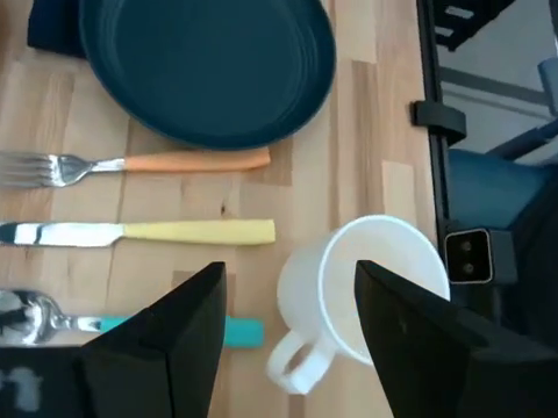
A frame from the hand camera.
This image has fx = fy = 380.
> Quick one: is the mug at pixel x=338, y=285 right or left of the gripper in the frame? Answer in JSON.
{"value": "right"}
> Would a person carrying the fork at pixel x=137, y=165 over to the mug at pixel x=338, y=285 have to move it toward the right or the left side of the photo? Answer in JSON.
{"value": "right"}
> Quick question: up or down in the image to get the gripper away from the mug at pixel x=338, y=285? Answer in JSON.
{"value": "up"}
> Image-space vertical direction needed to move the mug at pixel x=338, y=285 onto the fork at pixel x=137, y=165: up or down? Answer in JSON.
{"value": "up"}
